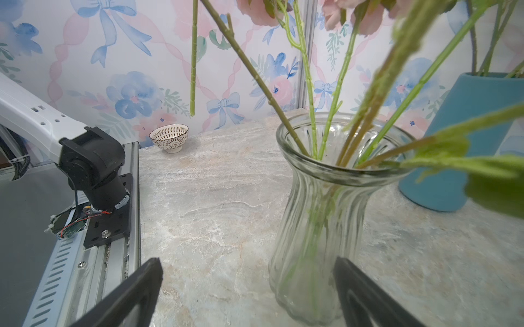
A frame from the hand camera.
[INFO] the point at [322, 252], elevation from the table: 11.7 cm
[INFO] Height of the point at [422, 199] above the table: 1.9 cm
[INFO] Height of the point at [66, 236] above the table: 1.6 cm
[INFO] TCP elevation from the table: 18.4 cm
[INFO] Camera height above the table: 27.8 cm
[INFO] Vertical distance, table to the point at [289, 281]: 6.2 cm
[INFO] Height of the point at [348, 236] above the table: 13.7 cm
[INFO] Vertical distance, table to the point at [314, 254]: 11.1 cm
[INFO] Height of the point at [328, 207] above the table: 16.7 cm
